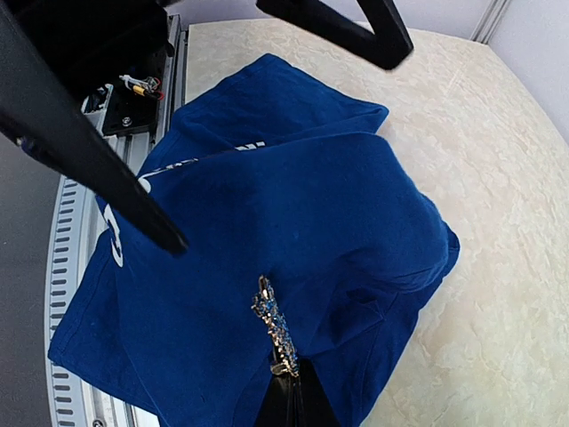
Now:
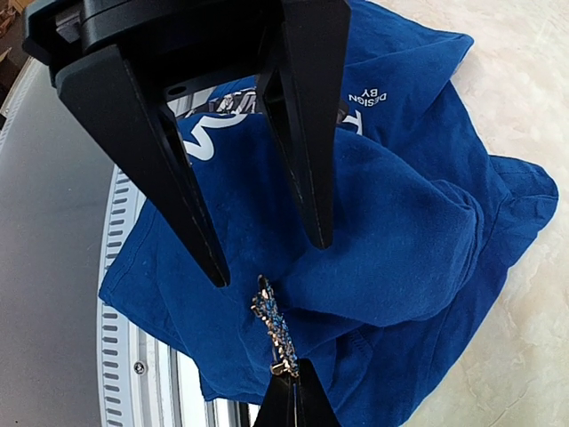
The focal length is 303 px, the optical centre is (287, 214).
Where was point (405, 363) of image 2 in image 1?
[340, 396]
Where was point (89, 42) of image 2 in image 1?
moved
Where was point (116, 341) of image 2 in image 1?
[69, 400]
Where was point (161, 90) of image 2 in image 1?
moved
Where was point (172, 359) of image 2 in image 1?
[129, 415]
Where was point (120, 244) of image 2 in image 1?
[65, 305]
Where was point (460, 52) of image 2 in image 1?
[377, 124]
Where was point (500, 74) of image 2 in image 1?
[411, 139]
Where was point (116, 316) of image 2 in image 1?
[68, 376]
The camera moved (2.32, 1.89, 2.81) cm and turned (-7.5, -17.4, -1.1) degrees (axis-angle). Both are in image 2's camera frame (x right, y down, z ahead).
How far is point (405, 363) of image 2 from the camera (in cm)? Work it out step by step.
Match in image 1: (340, 396)
Lens distortion: too large to triangulate
Depth by eye ≈ 17.0 cm
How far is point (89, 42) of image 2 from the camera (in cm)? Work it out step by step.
Match in image 1: it moved, so can't triangulate
Depth by eye ≈ 5.5 cm
